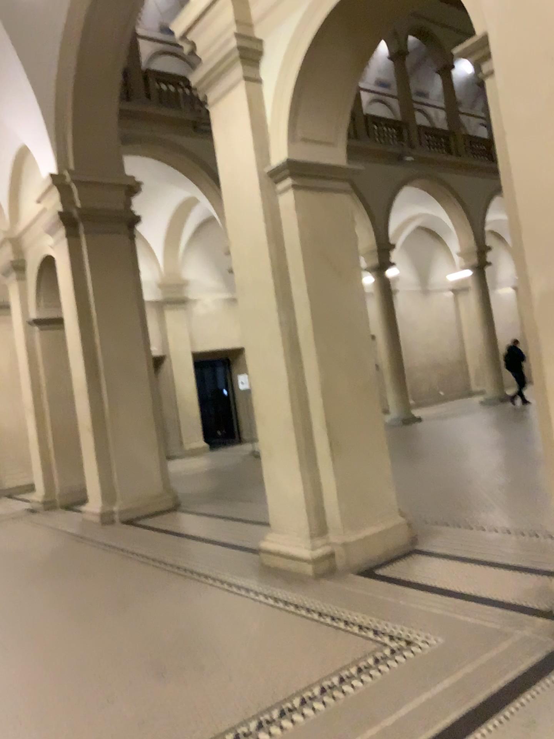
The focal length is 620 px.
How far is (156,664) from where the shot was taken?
3604 mm

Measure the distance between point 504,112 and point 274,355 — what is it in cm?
241

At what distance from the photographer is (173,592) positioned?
4852 mm

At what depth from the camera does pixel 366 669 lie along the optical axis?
125 inches

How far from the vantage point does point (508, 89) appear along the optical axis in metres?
3.08

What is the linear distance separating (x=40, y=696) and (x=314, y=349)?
2885 mm

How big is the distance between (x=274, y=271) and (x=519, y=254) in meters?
2.06

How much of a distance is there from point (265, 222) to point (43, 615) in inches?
138

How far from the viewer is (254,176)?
4938 mm

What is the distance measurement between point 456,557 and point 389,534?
1.73ft

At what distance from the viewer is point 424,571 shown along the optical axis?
456 cm

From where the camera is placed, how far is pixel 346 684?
121 inches

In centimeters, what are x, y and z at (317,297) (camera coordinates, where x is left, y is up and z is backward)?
(-33, 51, -488)

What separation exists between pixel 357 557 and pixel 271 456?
1030 mm

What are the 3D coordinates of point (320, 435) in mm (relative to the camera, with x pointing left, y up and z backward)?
(-345, -575, -4773)

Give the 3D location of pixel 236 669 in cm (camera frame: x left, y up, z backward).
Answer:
(21, -169, -339)

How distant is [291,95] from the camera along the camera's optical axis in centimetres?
471

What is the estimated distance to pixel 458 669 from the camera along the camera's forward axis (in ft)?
9.94
